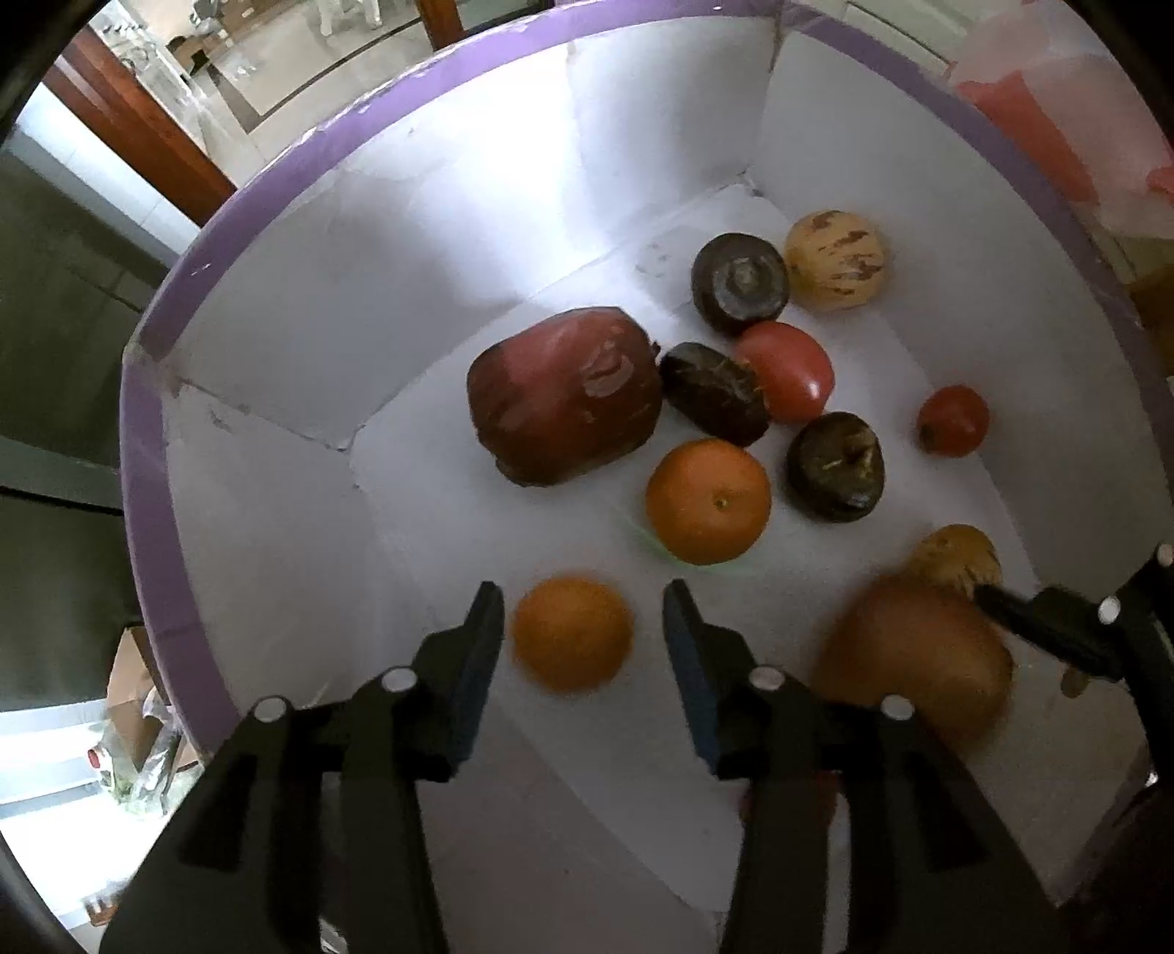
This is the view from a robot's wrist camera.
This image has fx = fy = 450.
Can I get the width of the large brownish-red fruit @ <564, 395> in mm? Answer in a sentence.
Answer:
In reality, the large brownish-red fruit @ <564, 395> is 60 millimetres wide.
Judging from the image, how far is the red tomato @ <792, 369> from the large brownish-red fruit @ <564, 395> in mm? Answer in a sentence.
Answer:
The 3D distance between the red tomato @ <792, 369> and the large brownish-red fruit @ <564, 395> comes to 84 millimetres.
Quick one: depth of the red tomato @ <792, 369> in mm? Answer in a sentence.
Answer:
Seen from the camera, the red tomato @ <792, 369> lies at a depth of 147 millimetres.
